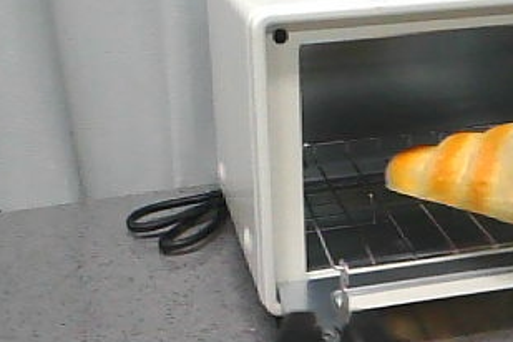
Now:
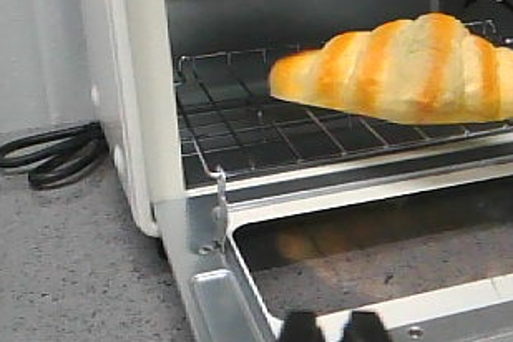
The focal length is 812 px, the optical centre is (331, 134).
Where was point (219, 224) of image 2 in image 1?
[340, 313]
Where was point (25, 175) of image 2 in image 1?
[156, 239]
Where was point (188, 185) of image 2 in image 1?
[309, 267]
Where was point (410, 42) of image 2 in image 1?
out of view
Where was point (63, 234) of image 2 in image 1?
[192, 302]
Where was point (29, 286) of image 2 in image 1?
out of view
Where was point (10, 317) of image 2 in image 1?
out of view
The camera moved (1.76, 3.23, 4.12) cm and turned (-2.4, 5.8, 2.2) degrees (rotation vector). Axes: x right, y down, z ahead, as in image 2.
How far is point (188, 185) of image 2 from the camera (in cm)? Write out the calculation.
Same point in image 1: (309, 267)
Lens distortion: small
With the camera's turn undone = (309, 267) rotated by (2.4, -5.8, -2.2) degrees = (231, 235)
Shift in y = 235 - 185 = 50 px
Pixels from centre = 235 - 134 = 101 px
Depth = (focal length * move down - pixels from centre * move ahead) / shift = (812 * 3.23 - 101 * 4.12) / 50 = (2622.76 - 416.12) / 50 = 2206.64 / 50 = 44.1 cm
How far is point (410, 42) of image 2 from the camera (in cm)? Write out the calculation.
Same point in image 1: out of view, so can't triangulate
Depth ≈ 42.0 cm
